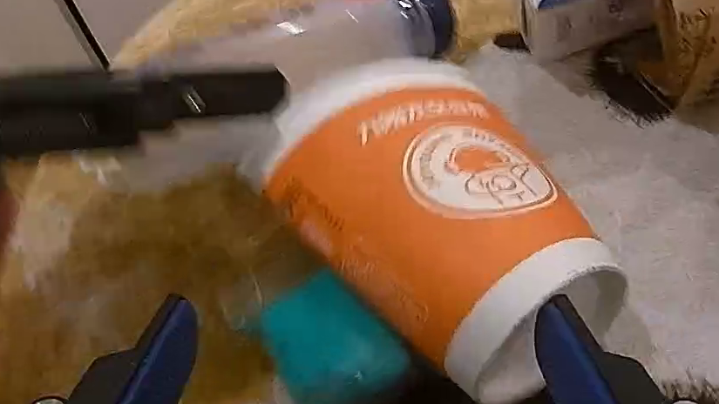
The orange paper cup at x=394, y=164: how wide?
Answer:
about 6.5 centimeters
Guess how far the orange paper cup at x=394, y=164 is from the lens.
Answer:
about 15.0 centimeters
